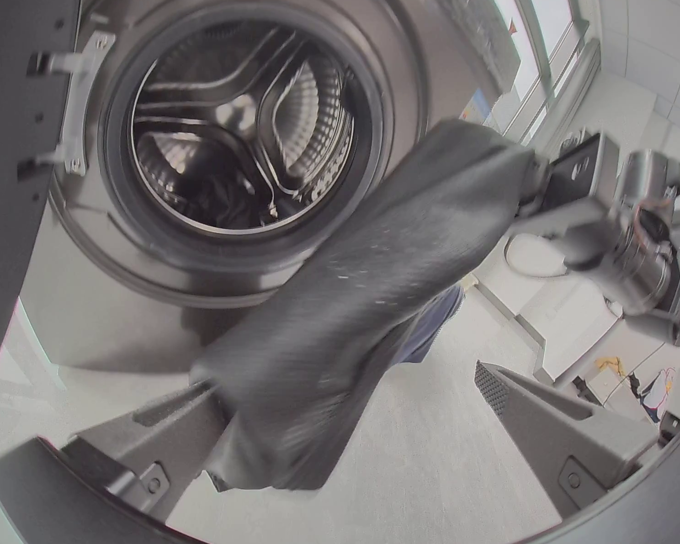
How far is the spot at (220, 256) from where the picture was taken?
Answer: The depth is 30.4 cm.
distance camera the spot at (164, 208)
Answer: 27.1 cm or so.
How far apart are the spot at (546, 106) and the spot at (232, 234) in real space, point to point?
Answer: I get 258.5 cm.
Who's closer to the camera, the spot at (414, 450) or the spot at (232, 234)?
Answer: The spot at (232, 234).
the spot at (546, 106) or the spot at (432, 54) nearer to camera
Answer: The spot at (432, 54) sits closer.
